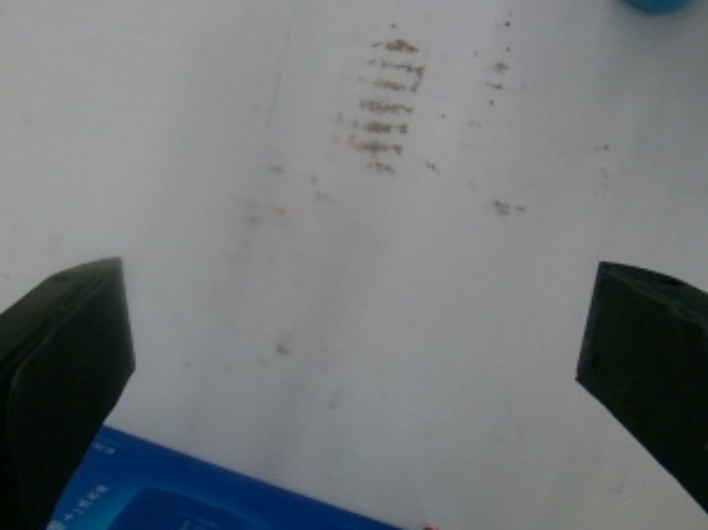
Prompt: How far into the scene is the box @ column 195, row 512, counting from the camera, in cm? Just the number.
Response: 24.9

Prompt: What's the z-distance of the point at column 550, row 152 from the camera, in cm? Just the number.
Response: 28.0

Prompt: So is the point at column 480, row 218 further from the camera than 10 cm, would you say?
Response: Yes

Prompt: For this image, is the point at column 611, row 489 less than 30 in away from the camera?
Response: Yes

